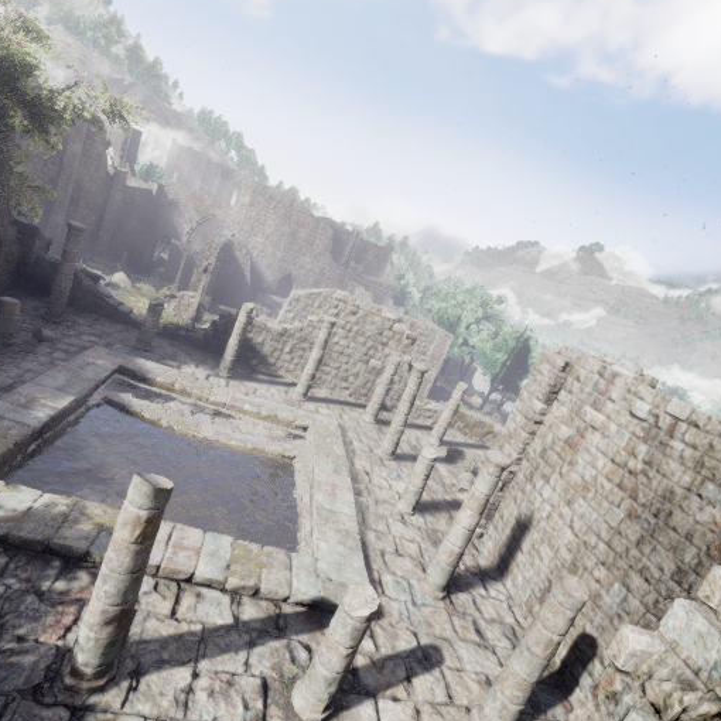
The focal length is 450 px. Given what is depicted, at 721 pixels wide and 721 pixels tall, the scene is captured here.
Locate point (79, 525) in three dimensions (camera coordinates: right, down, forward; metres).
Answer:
(-5.30, 3.12, 8.60)

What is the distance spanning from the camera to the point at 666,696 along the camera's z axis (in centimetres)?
382

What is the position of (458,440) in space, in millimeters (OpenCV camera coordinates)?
(5338, 4340, 24373)

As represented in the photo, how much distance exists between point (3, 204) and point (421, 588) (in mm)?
19266

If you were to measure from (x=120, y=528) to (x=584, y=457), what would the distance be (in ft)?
35.9

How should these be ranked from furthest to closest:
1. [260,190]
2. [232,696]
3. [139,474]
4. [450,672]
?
[260,190]
[450,672]
[232,696]
[139,474]

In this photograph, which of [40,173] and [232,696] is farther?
[40,173]

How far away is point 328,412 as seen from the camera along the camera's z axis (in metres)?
20.3

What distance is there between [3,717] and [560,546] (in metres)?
11.4

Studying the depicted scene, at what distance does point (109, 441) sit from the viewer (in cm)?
1241

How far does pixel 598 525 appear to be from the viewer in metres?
10.9

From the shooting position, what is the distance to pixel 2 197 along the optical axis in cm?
1617

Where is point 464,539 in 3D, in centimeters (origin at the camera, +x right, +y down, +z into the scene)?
(254, 437, 1095)

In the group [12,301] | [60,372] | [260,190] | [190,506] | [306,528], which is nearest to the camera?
[190,506]

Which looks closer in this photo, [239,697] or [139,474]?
[139,474]

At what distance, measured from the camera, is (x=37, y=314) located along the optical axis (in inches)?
718

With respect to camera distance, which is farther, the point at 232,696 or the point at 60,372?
the point at 60,372

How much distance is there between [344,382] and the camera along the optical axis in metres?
23.4

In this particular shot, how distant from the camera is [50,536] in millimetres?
8113

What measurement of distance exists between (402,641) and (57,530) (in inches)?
280

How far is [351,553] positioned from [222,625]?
367 cm

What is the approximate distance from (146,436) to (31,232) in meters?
12.0

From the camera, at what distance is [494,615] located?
38.1 ft
